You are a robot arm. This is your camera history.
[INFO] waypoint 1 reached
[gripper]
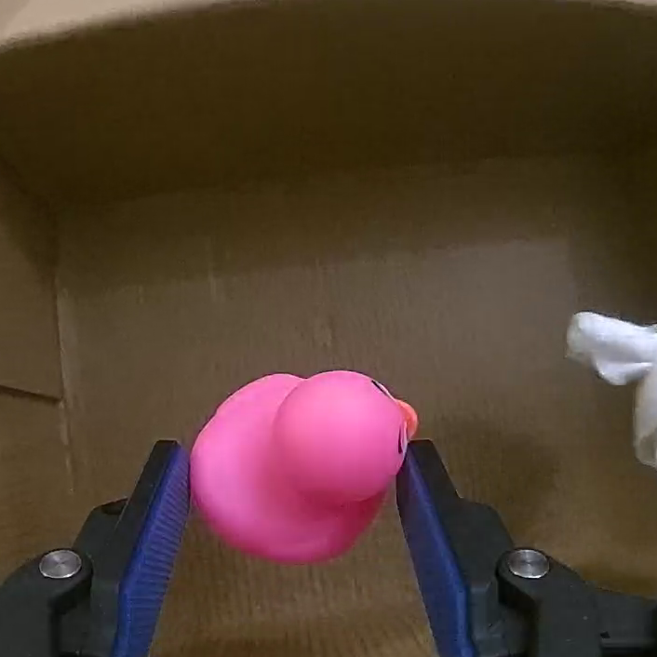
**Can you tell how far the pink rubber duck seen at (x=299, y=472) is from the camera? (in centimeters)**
10.6 cm

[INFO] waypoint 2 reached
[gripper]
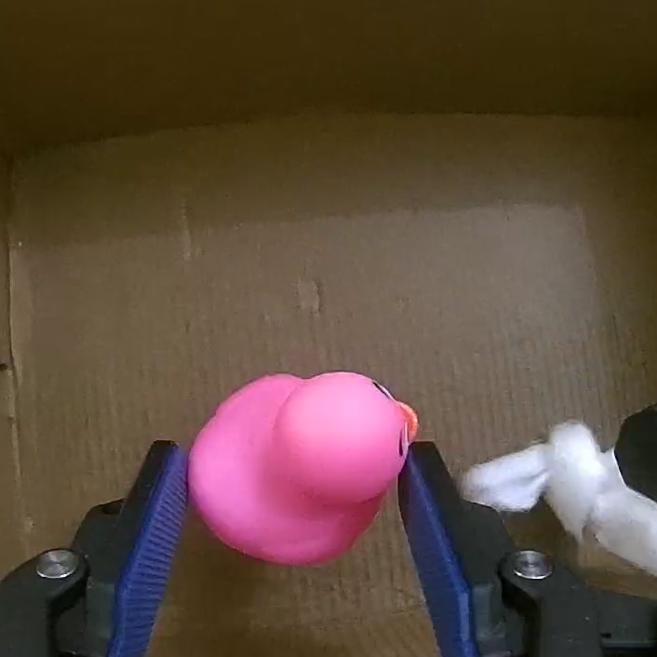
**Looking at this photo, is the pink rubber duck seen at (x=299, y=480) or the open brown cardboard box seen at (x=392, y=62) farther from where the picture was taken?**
The open brown cardboard box

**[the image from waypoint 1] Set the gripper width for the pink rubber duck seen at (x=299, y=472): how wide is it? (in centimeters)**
4.1 cm

